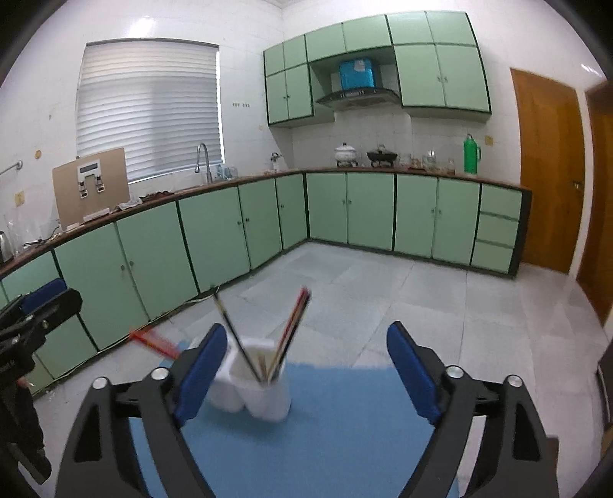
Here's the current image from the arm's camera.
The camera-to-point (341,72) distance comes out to 179.6cm.
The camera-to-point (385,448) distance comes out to 24.3cm.
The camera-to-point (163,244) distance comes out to 126.1cm.
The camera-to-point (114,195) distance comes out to 107.2cm.
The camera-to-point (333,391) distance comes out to 35.6cm.
